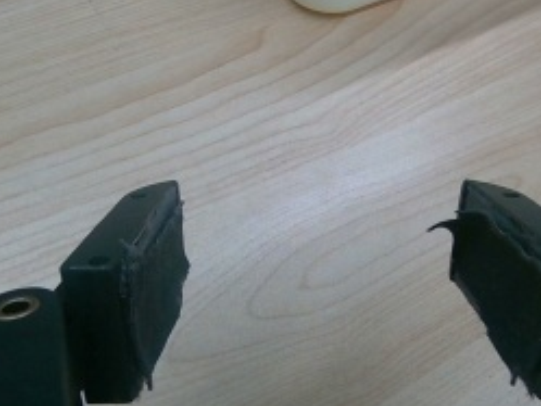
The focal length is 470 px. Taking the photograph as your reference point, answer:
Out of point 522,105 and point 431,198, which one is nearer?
point 431,198

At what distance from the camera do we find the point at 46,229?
17.9 cm

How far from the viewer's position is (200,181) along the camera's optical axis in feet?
0.627

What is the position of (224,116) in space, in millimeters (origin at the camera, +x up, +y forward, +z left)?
(38, 210, 20)

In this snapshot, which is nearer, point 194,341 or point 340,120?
point 194,341

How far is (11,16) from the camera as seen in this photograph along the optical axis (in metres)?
0.245

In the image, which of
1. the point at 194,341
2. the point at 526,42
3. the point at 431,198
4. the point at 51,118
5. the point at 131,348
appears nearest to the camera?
the point at 131,348

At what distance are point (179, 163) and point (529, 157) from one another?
0.149 metres

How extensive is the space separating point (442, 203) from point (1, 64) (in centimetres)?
20.9

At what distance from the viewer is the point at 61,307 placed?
0.074 m

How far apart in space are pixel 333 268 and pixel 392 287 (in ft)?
0.073

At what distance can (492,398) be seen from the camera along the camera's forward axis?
0.482 feet

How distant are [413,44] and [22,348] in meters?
0.226

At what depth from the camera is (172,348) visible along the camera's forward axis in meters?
0.155

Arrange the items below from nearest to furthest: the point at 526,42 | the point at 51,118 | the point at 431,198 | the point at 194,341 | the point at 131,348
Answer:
the point at 131,348 → the point at 194,341 → the point at 431,198 → the point at 51,118 → the point at 526,42

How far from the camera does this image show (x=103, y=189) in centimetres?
18.9

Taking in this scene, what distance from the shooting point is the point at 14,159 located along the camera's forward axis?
0.197 m

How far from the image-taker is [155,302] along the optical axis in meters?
0.087

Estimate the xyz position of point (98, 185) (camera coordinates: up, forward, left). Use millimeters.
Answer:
(7, 190, 68)

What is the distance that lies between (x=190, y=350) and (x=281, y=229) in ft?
0.182

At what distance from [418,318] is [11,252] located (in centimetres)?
14.8

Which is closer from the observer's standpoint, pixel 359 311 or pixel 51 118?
pixel 359 311

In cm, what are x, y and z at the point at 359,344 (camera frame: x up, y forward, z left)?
(-4.8, 15.6, -3.0)
